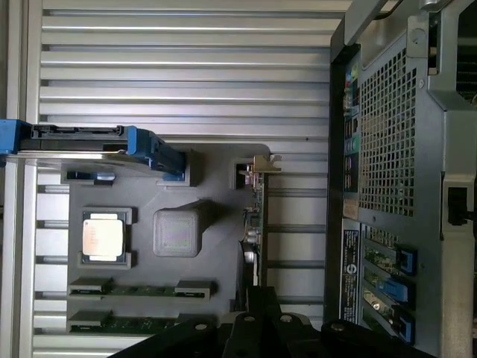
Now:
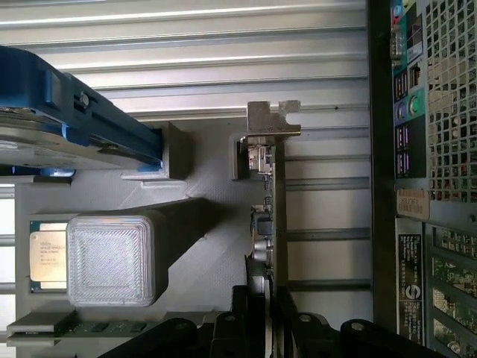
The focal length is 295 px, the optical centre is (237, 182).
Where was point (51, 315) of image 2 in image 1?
[96, 279]
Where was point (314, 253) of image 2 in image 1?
[287, 241]
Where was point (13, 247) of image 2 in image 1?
[64, 230]
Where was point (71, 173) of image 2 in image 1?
[113, 178]
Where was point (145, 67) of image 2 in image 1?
[169, 101]
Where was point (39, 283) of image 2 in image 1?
[88, 256]
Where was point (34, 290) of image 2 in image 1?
[84, 261]
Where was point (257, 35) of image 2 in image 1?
[252, 83]
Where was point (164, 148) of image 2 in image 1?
[186, 165]
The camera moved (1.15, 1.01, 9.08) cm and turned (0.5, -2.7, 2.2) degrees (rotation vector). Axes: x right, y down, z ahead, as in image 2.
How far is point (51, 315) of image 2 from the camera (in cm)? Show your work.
Match in image 1: (96, 279)
Lens distortion: small
Corrected for the turn = (96, 279) rotated by (-0.5, 2.7, -2.2) degrees = (116, 285)
Parallax in x = 116 - 51 = 65 px
Pixels from centre = 116 - 237 = -121 px
Depth = (focal length * move right - pixels from centre * move ahead) / parallax = (295 * 1.15 - (-121) * 9.08) / 65 = (339.25 - (-1098.68)) / 65 = 1437.93 / 65 = 22.1 cm
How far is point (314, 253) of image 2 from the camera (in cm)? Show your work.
Match in image 1: (287, 241)
Lens distortion: small
Corrected for the turn = (287, 241) rotated by (-0.5, 2.7, -2.2) degrees = (304, 242)
Parallax in y = 242 - 253 = -11 px
Pixels from centre = 242 - 182 = 60 px
Depth = (focal length * move down - pixels from centre * move ahead) / parallax = (295 * 1.01 - 60 * 9.08) / (-11) = (297.95 - 544.8) / (-11) = -246.85 / (-11) = 22.4 cm
